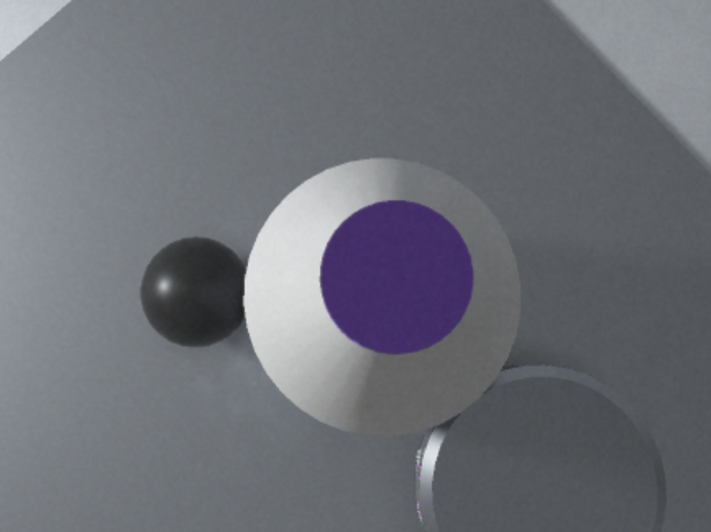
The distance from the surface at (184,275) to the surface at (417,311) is 19.3cm.
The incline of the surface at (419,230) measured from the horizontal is 0 deg.
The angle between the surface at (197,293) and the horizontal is 9 deg.
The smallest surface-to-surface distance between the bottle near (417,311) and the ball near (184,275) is 0.8cm.
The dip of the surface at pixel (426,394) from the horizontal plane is 64 deg.
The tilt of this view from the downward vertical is 5 deg.
